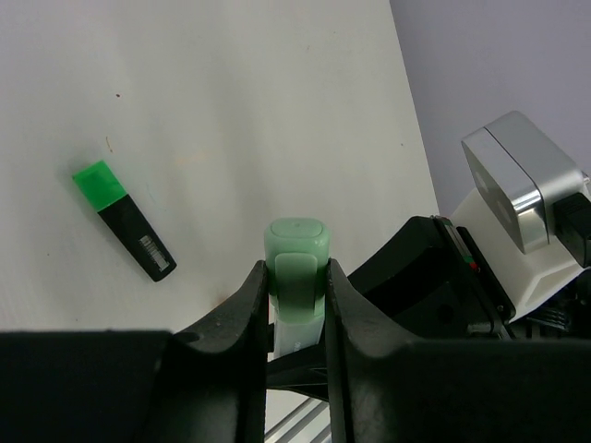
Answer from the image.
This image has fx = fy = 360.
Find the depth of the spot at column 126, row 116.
308 mm
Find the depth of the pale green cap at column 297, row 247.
129 mm
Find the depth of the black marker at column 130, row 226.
285 mm
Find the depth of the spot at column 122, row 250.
291 mm
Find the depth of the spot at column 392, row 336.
79 mm
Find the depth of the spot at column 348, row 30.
576 mm
